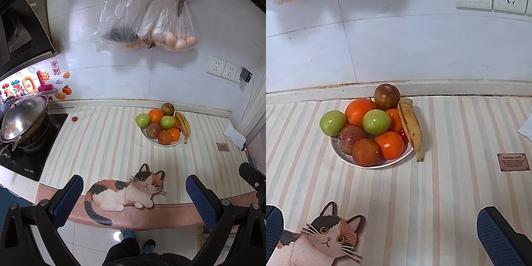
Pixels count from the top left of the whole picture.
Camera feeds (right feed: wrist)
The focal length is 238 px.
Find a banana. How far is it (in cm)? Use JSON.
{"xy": [412, 122], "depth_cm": 46.1}
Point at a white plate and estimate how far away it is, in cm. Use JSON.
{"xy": [394, 162], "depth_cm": 47.2}
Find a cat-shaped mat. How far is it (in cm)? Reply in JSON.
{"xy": [320, 244], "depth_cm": 40.7}
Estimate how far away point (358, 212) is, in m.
0.45
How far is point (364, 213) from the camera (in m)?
0.44
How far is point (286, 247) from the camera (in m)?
0.41
